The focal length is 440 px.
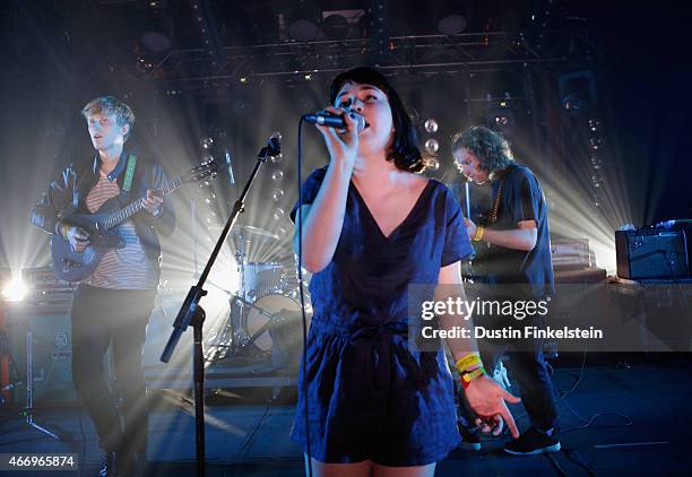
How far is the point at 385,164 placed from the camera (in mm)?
1442

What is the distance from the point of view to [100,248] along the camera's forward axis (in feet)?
9.11

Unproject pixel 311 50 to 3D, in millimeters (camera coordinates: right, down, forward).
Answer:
(-569, -3107, 7340)

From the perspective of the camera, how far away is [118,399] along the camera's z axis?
9.95ft

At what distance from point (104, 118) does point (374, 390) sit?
2.62 metres

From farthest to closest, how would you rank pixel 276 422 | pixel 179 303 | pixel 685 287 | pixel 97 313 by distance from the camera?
pixel 179 303 → pixel 685 287 → pixel 276 422 → pixel 97 313

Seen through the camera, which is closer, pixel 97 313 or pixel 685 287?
pixel 97 313

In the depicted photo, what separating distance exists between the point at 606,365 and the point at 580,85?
4260mm

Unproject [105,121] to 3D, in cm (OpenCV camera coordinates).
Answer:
(-154, -75, 286)

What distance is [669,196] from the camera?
663cm

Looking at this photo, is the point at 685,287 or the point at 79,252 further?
the point at 685,287

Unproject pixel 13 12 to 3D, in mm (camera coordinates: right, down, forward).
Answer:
(-4718, -3196, 6301)

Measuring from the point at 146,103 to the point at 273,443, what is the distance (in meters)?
6.54

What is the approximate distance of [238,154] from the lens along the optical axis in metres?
8.55

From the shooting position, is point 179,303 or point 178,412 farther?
point 179,303

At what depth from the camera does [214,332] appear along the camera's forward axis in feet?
25.0

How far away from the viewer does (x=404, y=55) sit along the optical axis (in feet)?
24.3

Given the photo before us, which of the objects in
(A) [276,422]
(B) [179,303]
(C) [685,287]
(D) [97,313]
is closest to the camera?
(D) [97,313]

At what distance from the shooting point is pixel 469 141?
3195 mm

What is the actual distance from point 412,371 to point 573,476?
2256 mm

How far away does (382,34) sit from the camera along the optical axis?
6.74 meters

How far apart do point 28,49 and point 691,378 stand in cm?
975

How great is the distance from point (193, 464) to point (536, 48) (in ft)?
23.9
